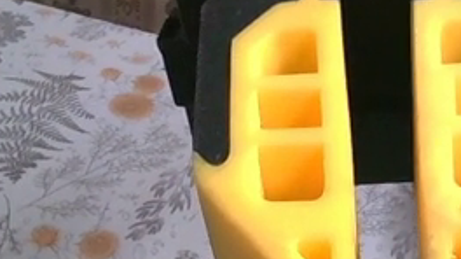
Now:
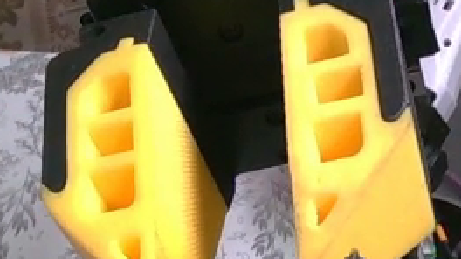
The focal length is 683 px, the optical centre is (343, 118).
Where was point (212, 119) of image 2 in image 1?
moved
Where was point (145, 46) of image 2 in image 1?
moved
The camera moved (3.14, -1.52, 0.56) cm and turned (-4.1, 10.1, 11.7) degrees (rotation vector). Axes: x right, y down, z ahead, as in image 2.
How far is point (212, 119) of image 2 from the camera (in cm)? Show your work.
In image 1: it moved, so can't triangulate
Estimated depth: about 19.4 cm
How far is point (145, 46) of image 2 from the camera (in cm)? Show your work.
In image 1: it moved, so can't triangulate
Estimated depth: about 15.6 cm
